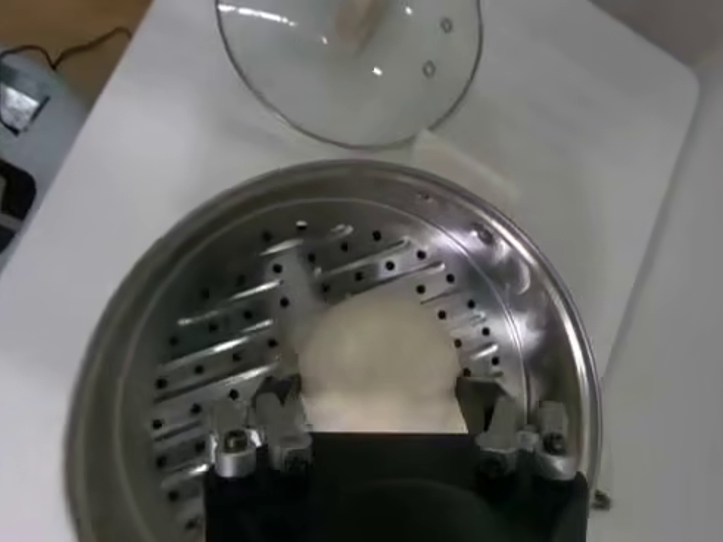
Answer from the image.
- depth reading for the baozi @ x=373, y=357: 23.5 cm
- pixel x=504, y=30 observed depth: 54.1 cm
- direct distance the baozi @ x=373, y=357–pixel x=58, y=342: 33.6 cm
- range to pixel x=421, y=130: 50.8 cm
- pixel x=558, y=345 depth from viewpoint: 29.6 cm
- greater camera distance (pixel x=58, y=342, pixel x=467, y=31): pixel x=467, y=31
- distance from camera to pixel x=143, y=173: 45.1 cm
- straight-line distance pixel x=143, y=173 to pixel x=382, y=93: 25.0 cm
